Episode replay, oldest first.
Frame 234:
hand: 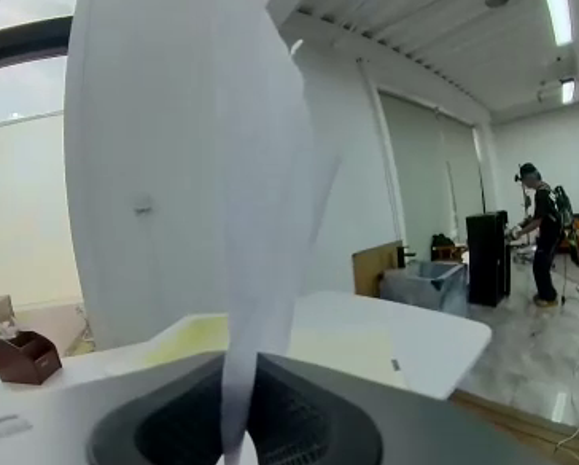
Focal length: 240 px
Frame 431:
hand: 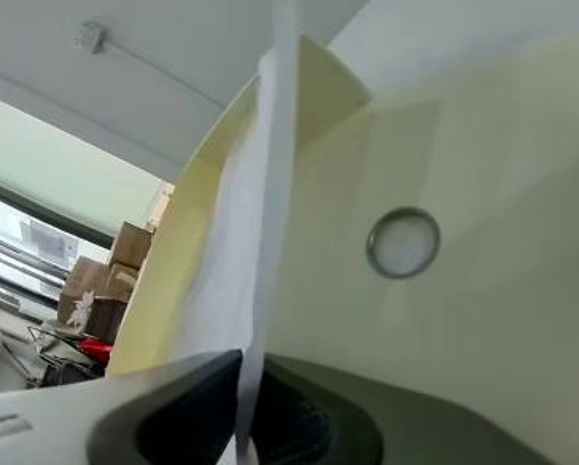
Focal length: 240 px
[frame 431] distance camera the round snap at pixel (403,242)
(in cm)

~9.2cm.

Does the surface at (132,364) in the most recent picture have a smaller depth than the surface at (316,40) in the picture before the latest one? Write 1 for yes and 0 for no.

1

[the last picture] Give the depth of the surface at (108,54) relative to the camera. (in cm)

~52.5cm.

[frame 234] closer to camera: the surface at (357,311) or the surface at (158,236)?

The surface at (357,311).

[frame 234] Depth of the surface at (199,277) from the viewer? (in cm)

~120.8cm.

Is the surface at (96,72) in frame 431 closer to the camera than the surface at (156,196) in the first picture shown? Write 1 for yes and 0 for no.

1

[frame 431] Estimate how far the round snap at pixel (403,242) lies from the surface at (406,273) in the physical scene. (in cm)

~1.2cm.

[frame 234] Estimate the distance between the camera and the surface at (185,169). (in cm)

~118.2cm.

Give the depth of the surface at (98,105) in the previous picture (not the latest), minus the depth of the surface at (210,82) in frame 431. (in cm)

24.6cm.

